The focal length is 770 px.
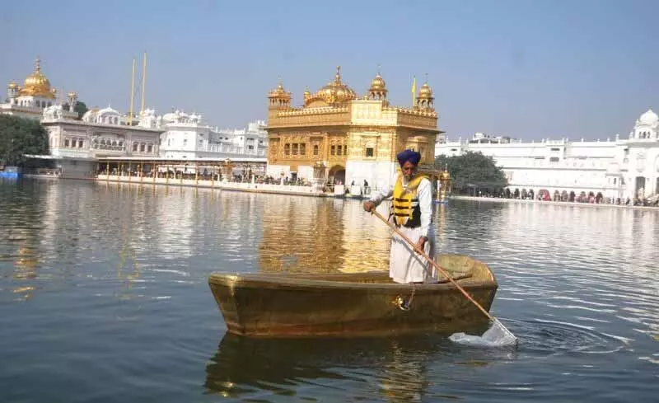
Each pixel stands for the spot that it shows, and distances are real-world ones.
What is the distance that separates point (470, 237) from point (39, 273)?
48.3 feet

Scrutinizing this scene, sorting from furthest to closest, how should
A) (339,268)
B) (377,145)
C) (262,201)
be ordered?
(377,145), (262,201), (339,268)

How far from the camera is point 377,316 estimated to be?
8641 millimetres

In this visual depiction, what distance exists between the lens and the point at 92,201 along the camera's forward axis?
107 ft

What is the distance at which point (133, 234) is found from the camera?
18.3m

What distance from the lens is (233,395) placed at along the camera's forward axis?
6535 millimetres

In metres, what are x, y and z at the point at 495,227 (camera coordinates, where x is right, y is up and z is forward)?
(6.31, -1.00, 29.11)

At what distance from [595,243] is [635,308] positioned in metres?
12.6

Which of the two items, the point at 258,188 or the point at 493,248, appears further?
the point at 258,188

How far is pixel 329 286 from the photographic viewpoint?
8.10m

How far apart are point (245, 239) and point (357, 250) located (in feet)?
9.96

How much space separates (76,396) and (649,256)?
17587mm

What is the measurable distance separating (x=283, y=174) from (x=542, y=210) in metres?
23.0

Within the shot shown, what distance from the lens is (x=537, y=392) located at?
7.04 metres

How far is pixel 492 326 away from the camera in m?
9.45

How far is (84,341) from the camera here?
789 cm

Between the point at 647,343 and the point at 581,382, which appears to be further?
the point at 647,343

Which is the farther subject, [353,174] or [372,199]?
[353,174]

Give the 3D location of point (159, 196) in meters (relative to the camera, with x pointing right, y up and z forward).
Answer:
(-9.26, 0.27, 41.69)

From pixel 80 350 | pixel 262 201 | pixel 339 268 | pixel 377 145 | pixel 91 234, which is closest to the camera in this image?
pixel 80 350

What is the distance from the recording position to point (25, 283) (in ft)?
35.4

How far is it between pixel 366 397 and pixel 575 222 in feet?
108

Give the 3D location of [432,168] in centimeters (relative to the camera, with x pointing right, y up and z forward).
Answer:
(788, 253, 5888)
